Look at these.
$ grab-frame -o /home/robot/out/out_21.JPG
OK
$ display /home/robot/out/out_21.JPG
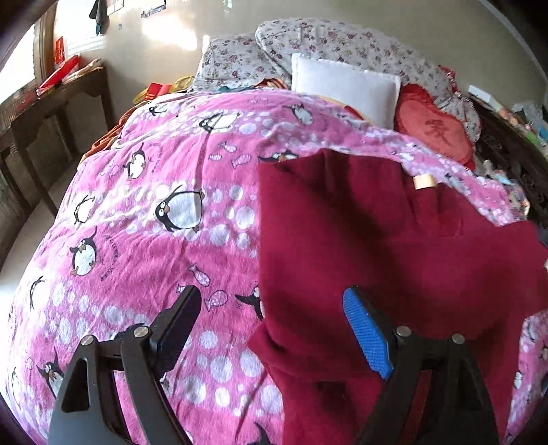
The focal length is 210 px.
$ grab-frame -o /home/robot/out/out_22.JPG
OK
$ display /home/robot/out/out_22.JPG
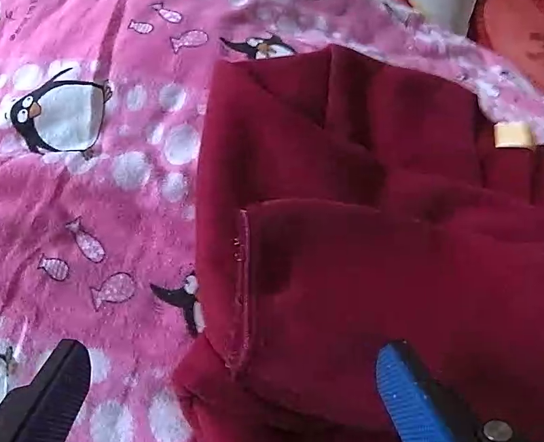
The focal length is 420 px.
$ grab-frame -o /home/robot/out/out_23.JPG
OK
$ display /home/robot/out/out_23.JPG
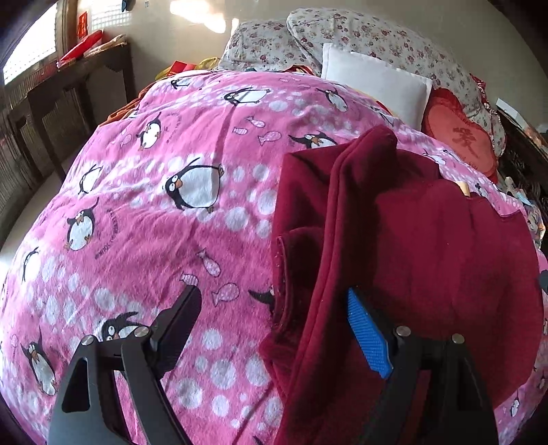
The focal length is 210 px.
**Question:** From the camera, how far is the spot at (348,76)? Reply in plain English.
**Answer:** Along the camera's viewing axis, the spot at (348,76) is 499 millimetres out.

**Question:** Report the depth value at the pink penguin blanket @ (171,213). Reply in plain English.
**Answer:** Seen from the camera, the pink penguin blanket @ (171,213) lies at a depth of 155 millimetres.

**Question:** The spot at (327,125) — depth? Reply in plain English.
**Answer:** The spot at (327,125) is at a depth of 207 millimetres.

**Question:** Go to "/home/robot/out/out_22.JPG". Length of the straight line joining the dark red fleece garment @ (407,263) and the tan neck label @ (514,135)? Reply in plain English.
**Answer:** The distance of the dark red fleece garment @ (407,263) from the tan neck label @ (514,135) is about 148 millimetres.

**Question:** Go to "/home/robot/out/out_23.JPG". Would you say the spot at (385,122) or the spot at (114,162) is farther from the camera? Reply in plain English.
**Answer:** Measured from the camera, the farther of the spot at (385,122) and the spot at (114,162) is the spot at (385,122).

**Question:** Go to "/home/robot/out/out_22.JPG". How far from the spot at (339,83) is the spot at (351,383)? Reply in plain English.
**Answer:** The direct distance between the spot at (351,383) and the spot at (339,83) works out to 141 millimetres.

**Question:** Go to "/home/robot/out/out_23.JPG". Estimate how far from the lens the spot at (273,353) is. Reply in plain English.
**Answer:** The spot at (273,353) lies at roughly 110 millimetres from the camera.

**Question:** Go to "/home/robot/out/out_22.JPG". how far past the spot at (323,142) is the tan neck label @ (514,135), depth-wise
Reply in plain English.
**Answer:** The depth of the tan neck label @ (514,135) exceeds that of the spot at (323,142) by 53 millimetres.

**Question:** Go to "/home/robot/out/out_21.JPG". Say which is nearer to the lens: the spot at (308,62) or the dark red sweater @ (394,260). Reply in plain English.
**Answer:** Between the spot at (308,62) and the dark red sweater @ (394,260), the one more in the foreground is the dark red sweater @ (394,260).

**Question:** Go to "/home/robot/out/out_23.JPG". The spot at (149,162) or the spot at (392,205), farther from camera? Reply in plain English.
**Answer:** As for the spot at (149,162) and the spot at (392,205), the farther away is the spot at (149,162).

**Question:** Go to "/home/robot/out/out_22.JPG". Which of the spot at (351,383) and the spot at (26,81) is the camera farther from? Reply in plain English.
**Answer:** Between the spot at (351,383) and the spot at (26,81), the object deeper in the scene is the spot at (26,81).

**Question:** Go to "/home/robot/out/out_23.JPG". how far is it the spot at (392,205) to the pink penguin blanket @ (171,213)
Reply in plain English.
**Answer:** The actual distance between the spot at (392,205) and the pink penguin blanket @ (171,213) is close to 168 millimetres.

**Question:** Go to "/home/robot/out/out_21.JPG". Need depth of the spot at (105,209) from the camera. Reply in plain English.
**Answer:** The distance from the camera to the spot at (105,209) comes out to 195 millimetres.

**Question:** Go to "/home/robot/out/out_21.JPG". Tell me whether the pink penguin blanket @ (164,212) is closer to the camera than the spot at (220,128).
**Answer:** yes

